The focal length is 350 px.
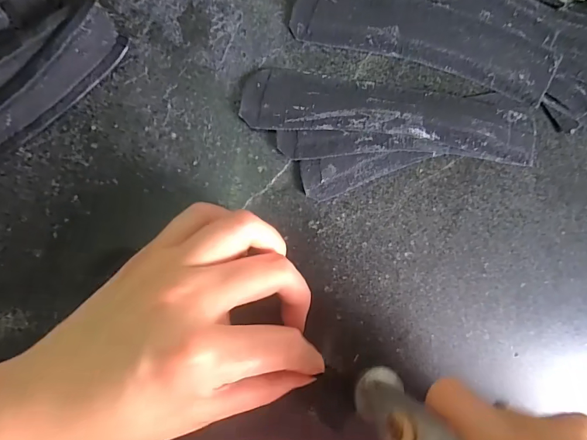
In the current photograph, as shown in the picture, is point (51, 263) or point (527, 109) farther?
point (527, 109)

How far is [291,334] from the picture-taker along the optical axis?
0.17 metres

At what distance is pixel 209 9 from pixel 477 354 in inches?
10.58

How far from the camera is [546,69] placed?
212 millimetres

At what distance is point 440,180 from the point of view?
0.718ft

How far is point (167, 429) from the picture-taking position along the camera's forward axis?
0.16m

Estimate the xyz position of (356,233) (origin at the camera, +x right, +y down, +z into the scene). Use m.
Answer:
(0.040, 0.008, 0.214)

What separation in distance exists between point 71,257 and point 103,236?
19mm

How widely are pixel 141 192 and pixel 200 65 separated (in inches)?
3.16

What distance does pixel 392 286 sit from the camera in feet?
0.70

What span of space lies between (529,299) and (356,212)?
0.13 meters

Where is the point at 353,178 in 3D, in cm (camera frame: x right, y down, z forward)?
(3.8, -2.5, 21.3)

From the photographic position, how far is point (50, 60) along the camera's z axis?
0.20 m

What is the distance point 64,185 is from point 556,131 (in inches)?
12.12

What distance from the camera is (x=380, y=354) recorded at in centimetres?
21.2

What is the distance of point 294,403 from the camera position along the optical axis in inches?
8.00

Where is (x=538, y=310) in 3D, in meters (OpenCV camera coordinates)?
(0.166, 0.061, 0.221)

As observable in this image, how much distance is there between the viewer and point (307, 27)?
213 millimetres
